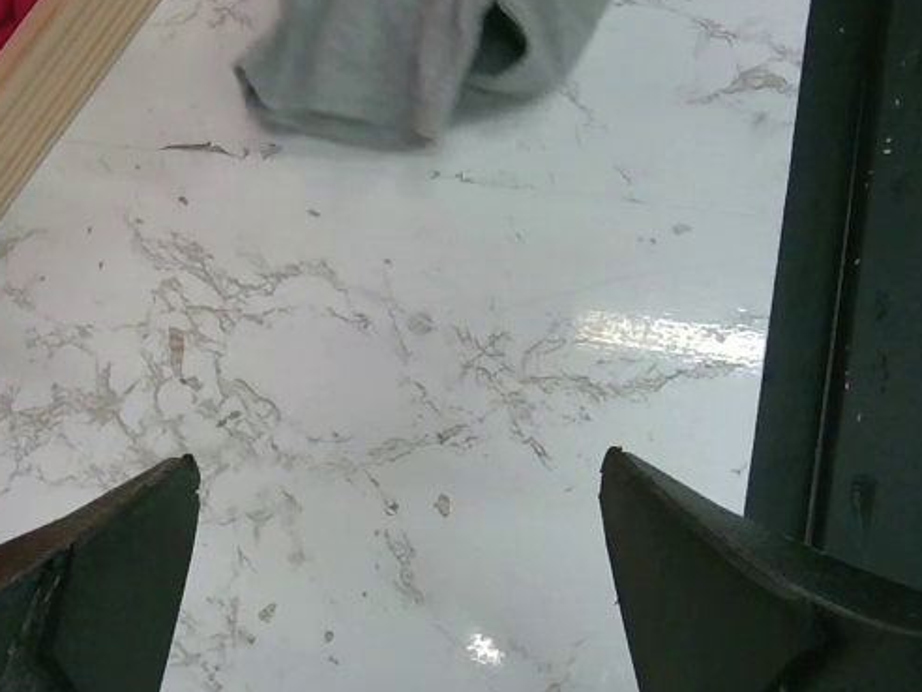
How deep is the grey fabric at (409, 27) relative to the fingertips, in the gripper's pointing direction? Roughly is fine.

It's 28 centimeters.

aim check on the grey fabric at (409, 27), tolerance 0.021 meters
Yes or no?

no

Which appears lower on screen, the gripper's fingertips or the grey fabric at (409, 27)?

In the photo, the gripper's fingertips appear lower than the grey fabric at (409, 27).

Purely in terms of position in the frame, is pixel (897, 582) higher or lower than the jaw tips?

In the frame, pixel (897, 582) appears lower than the jaw tips.

